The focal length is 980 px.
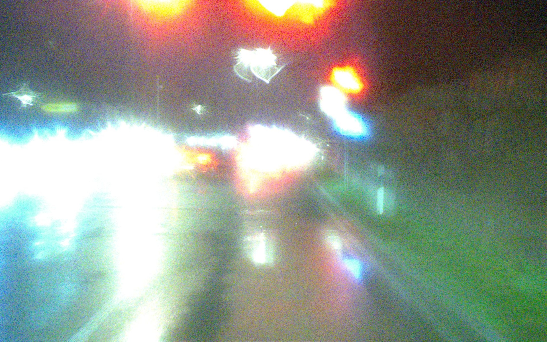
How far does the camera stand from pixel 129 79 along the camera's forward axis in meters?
38.4

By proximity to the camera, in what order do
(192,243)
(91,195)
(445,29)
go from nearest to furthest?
(192,243) < (445,29) < (91,195)

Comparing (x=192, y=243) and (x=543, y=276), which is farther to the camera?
(x=192, y=243)

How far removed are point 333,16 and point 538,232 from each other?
18.4 meters

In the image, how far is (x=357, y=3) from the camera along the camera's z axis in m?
28.3

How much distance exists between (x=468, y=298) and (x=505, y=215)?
294 centimetres

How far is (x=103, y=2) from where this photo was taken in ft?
123

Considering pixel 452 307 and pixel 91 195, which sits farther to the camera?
pixel 91 195

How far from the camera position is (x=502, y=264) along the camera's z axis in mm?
10908

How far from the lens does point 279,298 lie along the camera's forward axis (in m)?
9.92

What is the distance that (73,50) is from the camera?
37826 millimetres

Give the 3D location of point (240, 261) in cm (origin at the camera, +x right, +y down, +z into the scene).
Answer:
(-42, 124, 1291)

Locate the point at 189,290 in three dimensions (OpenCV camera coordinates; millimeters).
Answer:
(-876, 1300, 10406)

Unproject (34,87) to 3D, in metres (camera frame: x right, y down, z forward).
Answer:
(-9.18, -3.07, 37.71)

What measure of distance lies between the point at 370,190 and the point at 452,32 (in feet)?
24.3

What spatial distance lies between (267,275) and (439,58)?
76.8ft

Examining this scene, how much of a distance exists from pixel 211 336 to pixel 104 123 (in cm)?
3118

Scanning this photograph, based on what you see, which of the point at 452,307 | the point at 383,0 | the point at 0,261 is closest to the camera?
the point at 452,307

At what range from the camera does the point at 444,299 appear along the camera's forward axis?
31.9 ft

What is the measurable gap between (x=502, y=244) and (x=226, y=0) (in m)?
18.0

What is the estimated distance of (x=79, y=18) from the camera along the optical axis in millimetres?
37807

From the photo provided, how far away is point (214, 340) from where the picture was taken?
7.65 metres

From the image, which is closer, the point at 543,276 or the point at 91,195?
the point at 543,276
